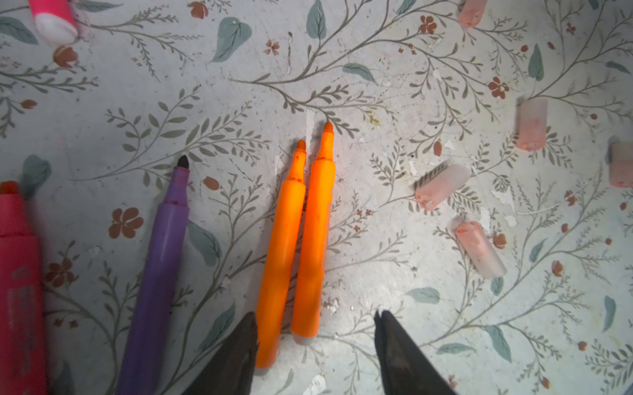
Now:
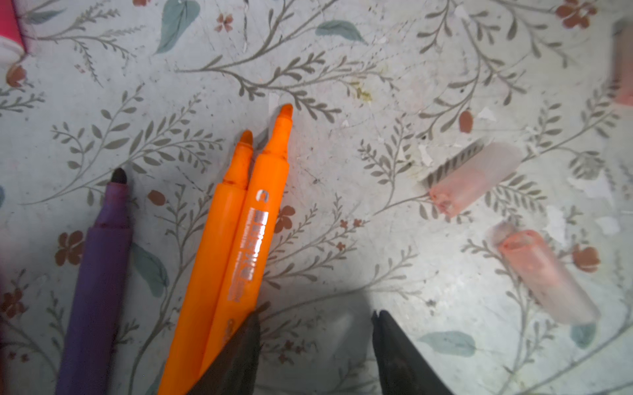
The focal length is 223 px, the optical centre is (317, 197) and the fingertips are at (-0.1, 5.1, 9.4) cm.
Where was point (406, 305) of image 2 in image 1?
[399, 270]
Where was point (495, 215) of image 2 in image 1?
[452, 211]
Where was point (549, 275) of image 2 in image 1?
[482, 248]
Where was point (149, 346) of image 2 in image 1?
[202, 307]
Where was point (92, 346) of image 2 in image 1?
[160, 305]
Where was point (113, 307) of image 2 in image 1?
[175, 273]
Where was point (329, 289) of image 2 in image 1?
[348, 259]
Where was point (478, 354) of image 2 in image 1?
[441, 302]
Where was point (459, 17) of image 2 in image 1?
[435, 77]
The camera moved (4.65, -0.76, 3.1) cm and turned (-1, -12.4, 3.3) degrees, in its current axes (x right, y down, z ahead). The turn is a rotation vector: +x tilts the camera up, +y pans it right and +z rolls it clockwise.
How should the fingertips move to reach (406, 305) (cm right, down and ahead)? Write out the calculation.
Same point in image 1: (399, 270)
Lens distortion: small
Corrected for the turn = (399, 270) rotated by (1, 12.4, -3.3) degrees = (463, 267)
Parallax in x = 463 - 406 = 57 px
Pixels from centre = 463 - 317 = 146 px
Depth = (focal length * move right - pixels from centre * move ahead) / parallax = (223 * 4.65 - 146 * 3.1) / 57 = (1036.95 - 452.6) / 57 = 584.35 / 57 = 10.3 cm
Right of the camera ~ 4.1 cm
Down from the camera ~ 4.7 cm
Offset = (right, down, depth) - fingertips = (4.1, 4.7, 10.3) - (-0.1, 5.1, 9.4) = (4.2, -0.4, 0.9) cm
Would the fingertips close on that exact spot? maybe
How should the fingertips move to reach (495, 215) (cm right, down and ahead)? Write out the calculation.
Same point in image 1: (452, 211)
Lens distortion: small
Corrected for the turn = (452, 211) rotated by (1, 12.4, -3.3) degrees = (530, 199)
Parallax in x = 530 - 495 = 35 px
Pixels from centre = 530 - 317 = 213 px
Depth = (focal length * move right - pixels from centre * move ahead) / parallax = (223 * 4.65 - 213 * 3.1) / 35 = (1036.95 - 660.3) / 35 = 376.65 / 35 = 10.8 cm
Right of the camera = (x - centre x) * depth / focal length = (495 - 317) * 10.8 / 223 = 8.6 cm
Down from the camera = (y - centre y) * depth / focal length = (215 - 197) * 10.8 / 223 = 0.9 cm
Offset = (right, down, depth) - fingertips = (8.6, 0.9, 10.8) - (-0.1, 5.1, 9.4) = (8.7, -4.2, 1.4) cm
Would the fingertips close on that exact spot? no
